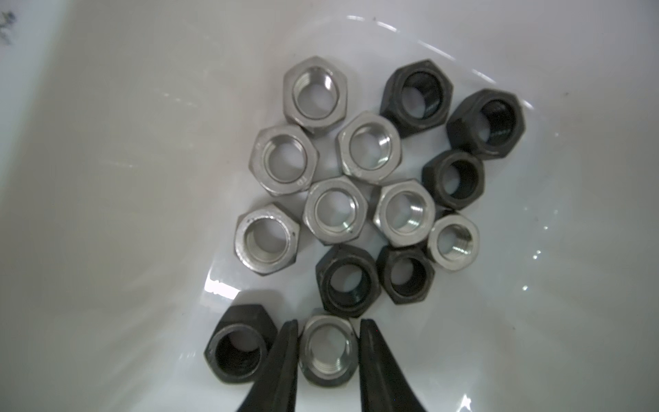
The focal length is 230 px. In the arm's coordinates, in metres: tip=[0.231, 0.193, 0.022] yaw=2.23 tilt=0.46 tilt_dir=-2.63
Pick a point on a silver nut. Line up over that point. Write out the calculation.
Silver nut: at (328, 352)
Where the gripper would land: (326, 327)
Error right in the image ≈ 0.001 m
Error up in the image ≈ -0.011 m
Image right, in the arm's axes = (cos(yaw), sin(yaw)) = (cos(2.23), sin(2.23)) = (-0.612, 0.790)
Image up, in the arm's axes = (-sin(yaw), cos(yaw)) = (-0.790, -0.612)
Move = error right · image right + error up · image up = 0.001 · (-0.612, 0.790) + (-0.011) · (-0.790, -0.612) = (0.008, 0.008) m
Target = tip + move = (0.231, 0.193) + (0.008, 0.008) = (0.239, 0.201) m
Length of the move = √(0.008² + 0.008²) = 0.011 m
Lined up before the move (within 0.02 m)? 0.011 < 0.02, so yes
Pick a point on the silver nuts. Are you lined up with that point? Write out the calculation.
Silver nuts: at (284, 158)
Where the gripper would land: (326, 327)
Error right in the image ≈ -0.019 m
Error up in the image ≈ 0.067 m
Image right, in the arm's axes = (cos(yaw), sin(yaw)) = (cos(2.23), sin(2.23)) = (-0.612, 0.790)
Image up, in the arm's axes = (-sin(yaw), cos(yaw)) = (-0.790, -0.612)
Move = error right · image right + error up · image up = -0.019 · (-0.612, 0.790) + 0.067 · (-0.790, -0.612) = (-0.041, -0.056) m
Target = tip + move = (0.231, 0.193) + (-0.041, -0.056) = (0.190, 0.137) m
Length of the move = √((-0.041)² + (-0.056)²) = 0.069 m
Lined up (within 0.02 m)? 0.069 ≥ 0.02, so no
